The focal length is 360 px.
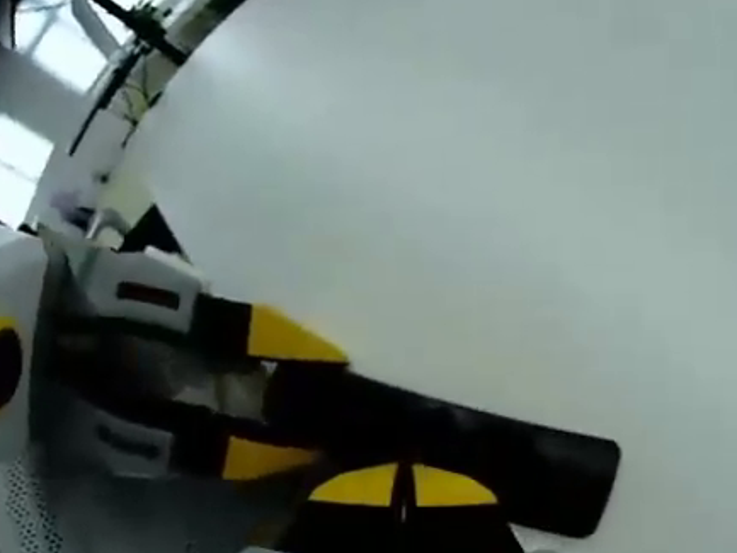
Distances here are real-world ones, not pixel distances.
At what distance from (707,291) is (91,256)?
0.231 meters

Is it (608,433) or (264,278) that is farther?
(264,278)

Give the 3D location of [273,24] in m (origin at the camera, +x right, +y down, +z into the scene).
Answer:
(-0.137, -0.342, 0.391)

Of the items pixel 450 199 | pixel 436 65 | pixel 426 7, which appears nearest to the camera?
pixel 450 199

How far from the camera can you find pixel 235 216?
0.250 m

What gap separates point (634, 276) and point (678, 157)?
0.228 ft

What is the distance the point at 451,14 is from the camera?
22.3cm

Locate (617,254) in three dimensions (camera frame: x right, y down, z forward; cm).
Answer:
(10.1, -1.0, 12.1)

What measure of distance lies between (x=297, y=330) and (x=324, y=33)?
31.7cm

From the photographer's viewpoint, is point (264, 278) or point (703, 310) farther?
point (264, 278)

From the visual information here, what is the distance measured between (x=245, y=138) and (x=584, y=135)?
0.857 feet

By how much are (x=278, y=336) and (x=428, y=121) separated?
146 mm

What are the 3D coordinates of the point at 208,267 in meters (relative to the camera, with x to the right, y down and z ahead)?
(-0.118, -0.007, 0.246)

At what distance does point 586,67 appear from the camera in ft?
0.503

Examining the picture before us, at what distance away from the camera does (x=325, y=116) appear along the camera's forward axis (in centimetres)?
24.1

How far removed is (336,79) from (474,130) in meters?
0.138

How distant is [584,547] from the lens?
0.089 m

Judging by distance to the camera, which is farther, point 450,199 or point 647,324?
point 450,199

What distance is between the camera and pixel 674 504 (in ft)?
0.251

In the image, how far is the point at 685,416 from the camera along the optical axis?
0.288 ft

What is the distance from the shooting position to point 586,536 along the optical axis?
86mm

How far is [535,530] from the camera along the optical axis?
0.095m

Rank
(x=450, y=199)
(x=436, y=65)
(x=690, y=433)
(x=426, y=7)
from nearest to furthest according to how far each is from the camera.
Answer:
(x=690, y=433), (x=450, y=199), (x=436, y=65), (x=426, y=7)
